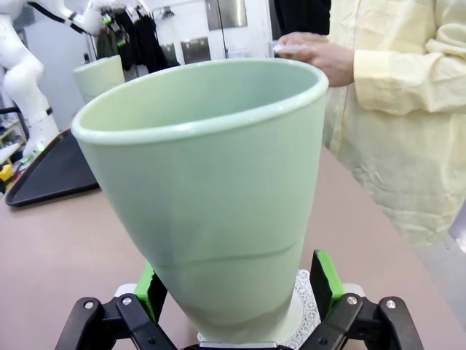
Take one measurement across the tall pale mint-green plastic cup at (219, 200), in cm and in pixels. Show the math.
True size ~ 6.3 cm
Endpoints: (107, 196), (312, 204)
Size in pixels = sqrt((312 - 107)**2 + (204 - 196)**2) = 205 px
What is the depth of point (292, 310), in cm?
16.8
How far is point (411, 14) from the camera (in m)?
0.294
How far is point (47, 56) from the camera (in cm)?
312.8
